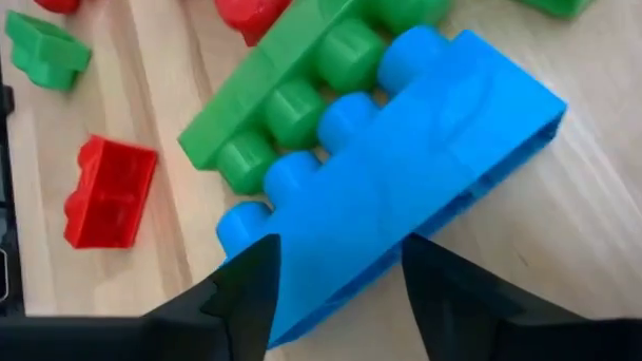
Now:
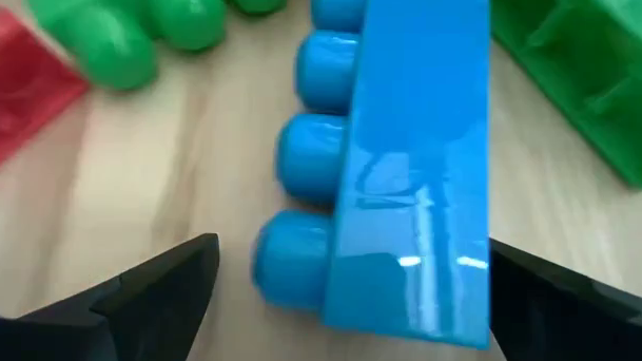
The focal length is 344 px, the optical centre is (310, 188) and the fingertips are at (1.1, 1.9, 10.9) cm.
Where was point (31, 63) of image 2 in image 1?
[123, 158]
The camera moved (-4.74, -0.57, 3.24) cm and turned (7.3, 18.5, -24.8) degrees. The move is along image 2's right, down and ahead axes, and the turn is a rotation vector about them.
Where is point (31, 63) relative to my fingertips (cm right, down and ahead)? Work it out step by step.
Match in image 1: (123, 158)
Lens distortion: small
Corrected for the turn = (123, 158) rotated by (-7.3, -18.5, 24.8) degrees = (-17, 77)
Disparity in x = -17 - 31 = -48 px
Pixels from centre = -17 - 310 = -327 px
Depth = (focal length × move right - pixels from centre × move ahead) / disparity = (344 × (-4.74) - (-327) × 3.24) / (-48) = (-1630.56 - (-1059.48)) / (-48) = -571.08 / (-48) = 11.9 cm
Right of the camera ≈ -9.8 cm
Down from the camera ≈ -4.4 cm
From the fingertips = (right, down, depth) - fingertips = (-9.8, -4.4, 11.9) - (1.1, 1.9, 10.9) = (-10.9, -6.3, 1.0) cm
Would the fingertips close on that exact spot? no
